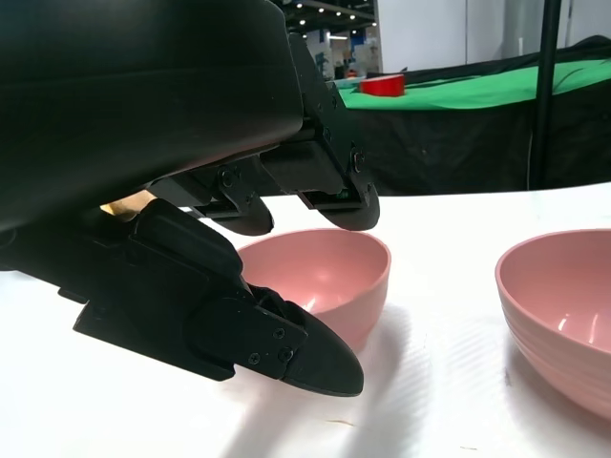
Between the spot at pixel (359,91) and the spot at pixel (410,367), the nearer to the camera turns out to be the spot at pixel (410,367).
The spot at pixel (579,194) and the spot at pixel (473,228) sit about 15.3 cm from each other.
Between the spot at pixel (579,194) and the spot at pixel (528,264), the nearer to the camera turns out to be the spot at pixel (528,264).
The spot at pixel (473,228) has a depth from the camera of 39.8 cm.
